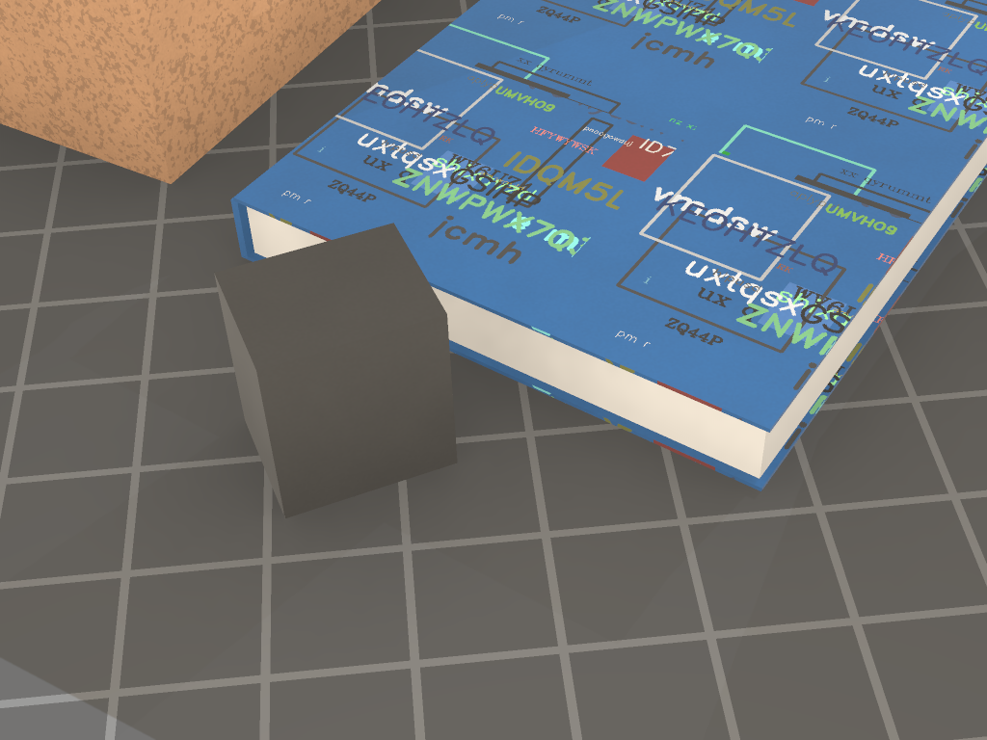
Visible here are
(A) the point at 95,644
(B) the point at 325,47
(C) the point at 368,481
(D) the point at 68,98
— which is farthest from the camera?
(B) the point at 325,47

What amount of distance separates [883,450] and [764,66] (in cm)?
11.3

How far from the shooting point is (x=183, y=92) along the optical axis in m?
0.37

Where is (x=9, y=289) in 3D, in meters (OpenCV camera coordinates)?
(-0.111, -0.018, 0.347)

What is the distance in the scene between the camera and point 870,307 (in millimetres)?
323

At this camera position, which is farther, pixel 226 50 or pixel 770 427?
pixel 226 50

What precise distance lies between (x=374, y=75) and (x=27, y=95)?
0.09 metres

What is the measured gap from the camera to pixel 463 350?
12.88 inches

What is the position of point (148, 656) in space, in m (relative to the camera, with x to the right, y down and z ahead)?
(-0.062, 0.052, 0.274)

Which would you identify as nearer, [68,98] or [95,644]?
[95,644]

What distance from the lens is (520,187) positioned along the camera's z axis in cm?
34.0

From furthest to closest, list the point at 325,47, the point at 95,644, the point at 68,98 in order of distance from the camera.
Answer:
the point at 325,47
the point at 68,98
the point at 95,644

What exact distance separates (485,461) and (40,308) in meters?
0.11

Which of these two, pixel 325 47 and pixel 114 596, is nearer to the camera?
pixel 114 596

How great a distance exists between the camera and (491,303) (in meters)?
0.31

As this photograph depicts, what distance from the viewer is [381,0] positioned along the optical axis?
0.43m

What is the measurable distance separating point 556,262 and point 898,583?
96 millimetres

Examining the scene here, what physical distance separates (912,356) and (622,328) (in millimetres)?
66

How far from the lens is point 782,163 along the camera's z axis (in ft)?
1.13

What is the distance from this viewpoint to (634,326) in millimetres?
306

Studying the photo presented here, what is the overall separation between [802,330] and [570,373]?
0.157ft

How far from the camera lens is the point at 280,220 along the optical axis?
0.34 meters

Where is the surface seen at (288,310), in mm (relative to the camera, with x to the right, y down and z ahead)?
(-38, -11, 279)
